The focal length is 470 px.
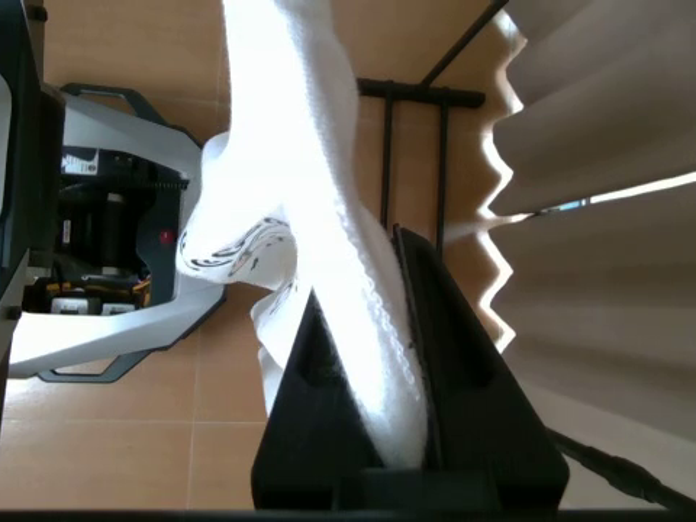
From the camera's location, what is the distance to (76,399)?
1163 mm

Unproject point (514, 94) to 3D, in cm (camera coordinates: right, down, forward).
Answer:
(50.8, -50.9, 143.3)

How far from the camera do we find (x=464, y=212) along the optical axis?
138.8 cm

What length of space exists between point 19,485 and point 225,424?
1.654ft

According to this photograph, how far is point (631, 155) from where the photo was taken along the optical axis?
0.89m

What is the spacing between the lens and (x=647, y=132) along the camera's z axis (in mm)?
861

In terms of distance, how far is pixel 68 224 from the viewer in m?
0.91

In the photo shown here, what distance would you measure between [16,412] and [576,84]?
152.5 centimetres

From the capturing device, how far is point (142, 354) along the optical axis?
97.5 cm

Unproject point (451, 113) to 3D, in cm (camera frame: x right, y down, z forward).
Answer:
(30.7, -43.6, 138.6)

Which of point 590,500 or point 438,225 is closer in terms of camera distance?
point 590,500

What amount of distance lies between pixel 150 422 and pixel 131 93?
80.4 cm

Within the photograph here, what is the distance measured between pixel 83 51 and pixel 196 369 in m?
0.86

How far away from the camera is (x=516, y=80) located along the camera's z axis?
4.463 ft

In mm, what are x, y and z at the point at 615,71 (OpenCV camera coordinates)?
(526, -372, 917)

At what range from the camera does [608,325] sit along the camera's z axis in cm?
93.0

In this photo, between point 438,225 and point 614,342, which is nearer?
point 614,342

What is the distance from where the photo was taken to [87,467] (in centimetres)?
116.0

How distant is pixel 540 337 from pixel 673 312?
0.49 m

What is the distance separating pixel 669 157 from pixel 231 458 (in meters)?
1.19

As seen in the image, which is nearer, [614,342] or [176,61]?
[614,342]
